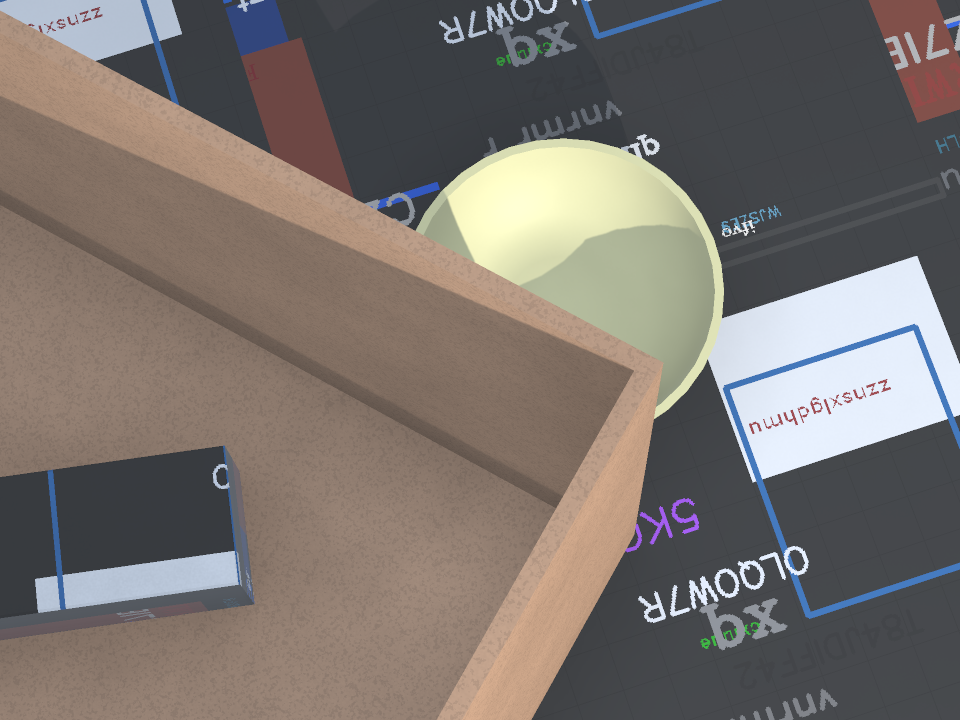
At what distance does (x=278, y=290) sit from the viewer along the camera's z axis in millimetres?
725

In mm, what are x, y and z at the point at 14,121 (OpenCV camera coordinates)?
(-137, -70, 706)

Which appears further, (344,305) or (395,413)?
(395,413)

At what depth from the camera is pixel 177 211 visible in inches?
27.56

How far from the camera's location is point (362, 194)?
839 mm

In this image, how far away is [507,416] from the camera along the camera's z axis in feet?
2.347

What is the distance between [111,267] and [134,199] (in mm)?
119

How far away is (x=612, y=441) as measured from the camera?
1.927 ft

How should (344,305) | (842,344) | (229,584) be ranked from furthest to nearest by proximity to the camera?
1. (842,344)
2. (229,584)
3. (344,305)

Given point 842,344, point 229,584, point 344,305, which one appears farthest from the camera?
point 842,344

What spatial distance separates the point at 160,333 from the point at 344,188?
0.082 metres

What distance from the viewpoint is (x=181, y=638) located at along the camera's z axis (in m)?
0.796

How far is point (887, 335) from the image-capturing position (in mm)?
820

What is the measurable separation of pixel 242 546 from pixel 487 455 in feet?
0.281

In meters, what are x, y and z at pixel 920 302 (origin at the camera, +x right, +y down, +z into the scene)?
(0.151, -0.020, 0.823)

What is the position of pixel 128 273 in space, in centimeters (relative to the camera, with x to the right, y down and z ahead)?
(-12.1, -3.0, 82.8)

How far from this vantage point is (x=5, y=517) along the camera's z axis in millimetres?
768

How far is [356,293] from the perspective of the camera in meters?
0.674

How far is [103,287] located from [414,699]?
17.9cm

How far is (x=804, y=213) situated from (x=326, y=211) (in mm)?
270

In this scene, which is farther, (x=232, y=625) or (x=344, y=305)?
(x=232, y=625)

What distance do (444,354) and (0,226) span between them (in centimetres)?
22.3
